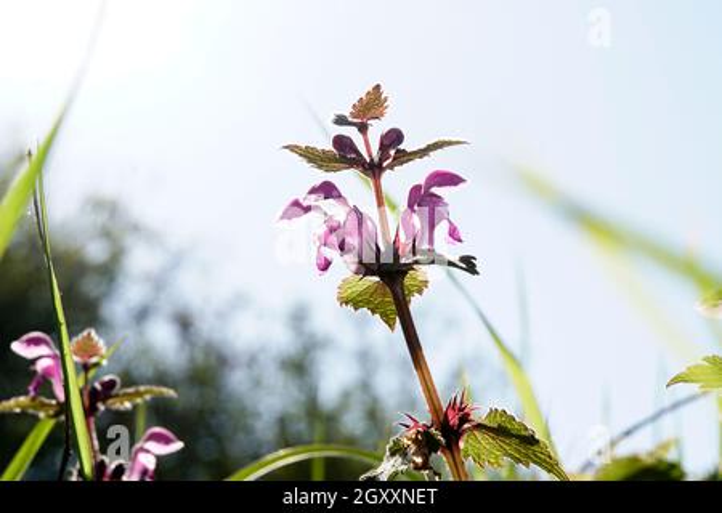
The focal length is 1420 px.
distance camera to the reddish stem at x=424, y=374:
32 cm.
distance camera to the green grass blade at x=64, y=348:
38 cm.
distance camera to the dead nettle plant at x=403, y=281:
34 cm.
